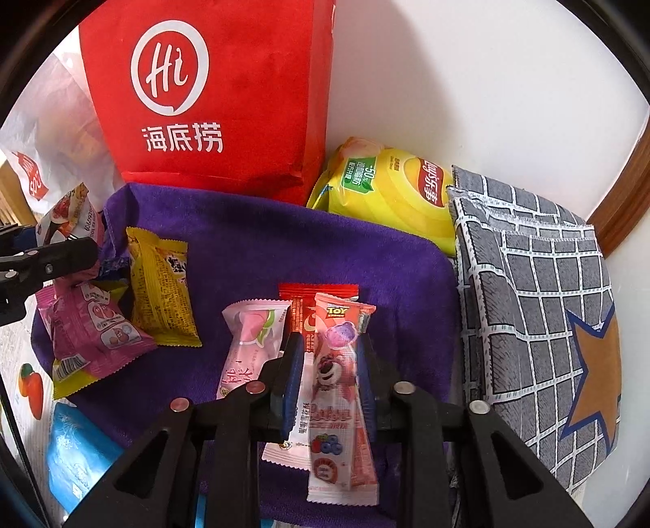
Prompt: Estimate the camera's range to the grey grid pouch at 536,305.
Response: 17.2cm

Prompt: What depth would a depth sensor at the camera report for the small red packet at 301,301?
Response: 16.1cm

Prompt: how much further back is pixel 335,146 compared to the yellow chips bag at 390,191
Response: 5.8cm

Prompt: For the log: distance between the yellow chips bag at 390,191 and the small red packet at 301,301?
Response: 12.2cm

Prompt: Which is more close to camera, the cloth at 284,244 or the pink peach packet at 252,341?
Response: the pink peach packet

Prompt: Is the red paper bag at 211,102 less than 6.4cm away from where the picture was taken? Yes or no?
Response: no

